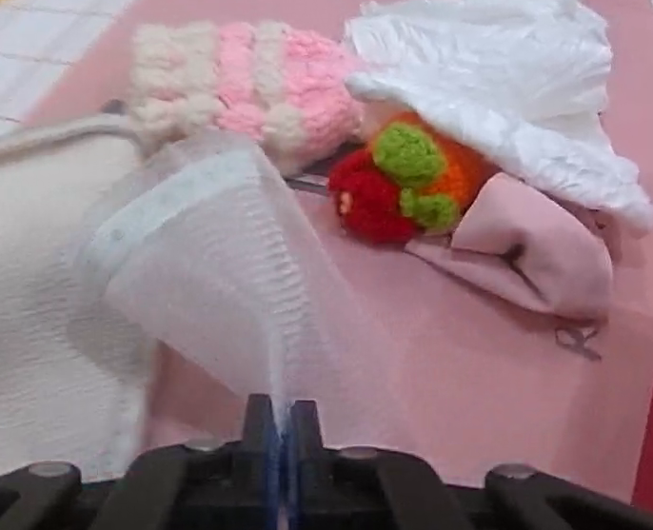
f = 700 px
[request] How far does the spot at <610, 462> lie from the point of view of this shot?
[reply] Close to 19.9 cm.
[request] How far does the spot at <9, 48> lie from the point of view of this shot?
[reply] Close to 33.8 cm.
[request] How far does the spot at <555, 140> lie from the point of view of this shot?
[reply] Close to 23.0 cm.
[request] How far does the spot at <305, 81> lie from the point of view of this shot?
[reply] Close to 26.3 cm.
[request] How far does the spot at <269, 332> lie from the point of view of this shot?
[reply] Close to 13.3 cm.
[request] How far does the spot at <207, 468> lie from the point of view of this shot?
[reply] Close to 9.6 cm.
